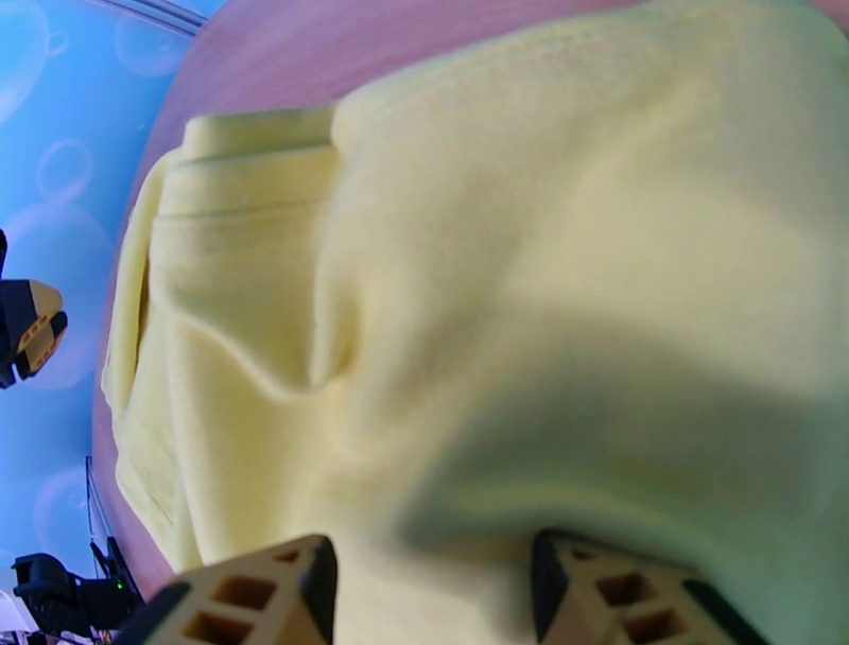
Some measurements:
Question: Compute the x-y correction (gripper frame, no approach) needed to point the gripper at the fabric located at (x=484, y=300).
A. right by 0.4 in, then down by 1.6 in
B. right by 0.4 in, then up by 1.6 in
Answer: B

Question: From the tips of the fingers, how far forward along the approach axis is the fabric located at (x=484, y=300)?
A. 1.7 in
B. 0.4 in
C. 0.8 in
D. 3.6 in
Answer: A

